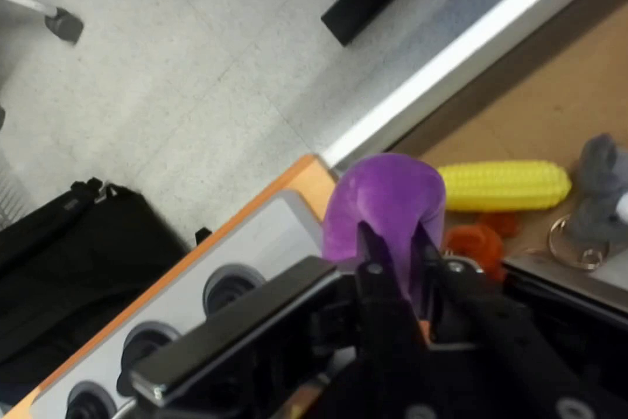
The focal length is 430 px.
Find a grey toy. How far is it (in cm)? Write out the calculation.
Location: (618, 171)
Endpoints: (604, 241), (625, 149)
Size in pixels = √((625 - 604)² + (241 - 149)²) = 94 px
Actual size ≈ 5.4 cm
Distance = focal length · actual size / size in pixels = 430 · 5.4 / 94 = 24.7 cm
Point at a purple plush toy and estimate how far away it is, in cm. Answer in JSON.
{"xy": [390, 192], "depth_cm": 15.9}
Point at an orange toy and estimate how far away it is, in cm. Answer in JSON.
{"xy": [473, 241], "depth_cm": 25.8}
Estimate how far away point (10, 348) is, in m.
0.708
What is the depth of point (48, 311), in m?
0.712
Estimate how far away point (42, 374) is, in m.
0.742
